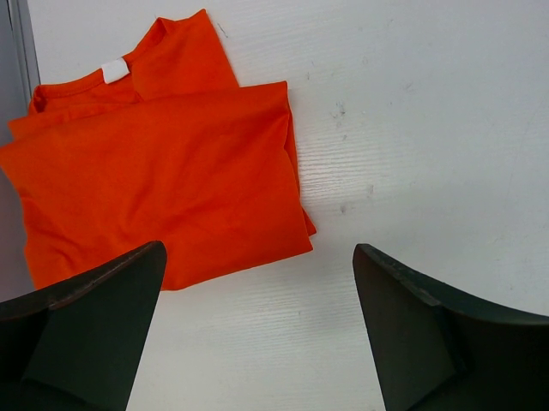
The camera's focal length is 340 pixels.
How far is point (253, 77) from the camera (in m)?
0.302
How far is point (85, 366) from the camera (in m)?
0.088
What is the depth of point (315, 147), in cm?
29.6
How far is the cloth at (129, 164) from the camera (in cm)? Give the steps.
True span ≈ 24.7 cm
Edges: (20, 195), (291, 119)
Span in pixels = √((291 − 20)² + (195 − 119)²) = 281 px
Depth = focal length × true span / span in pixels = 340 × 24.7 / 281 = 29.9 cm
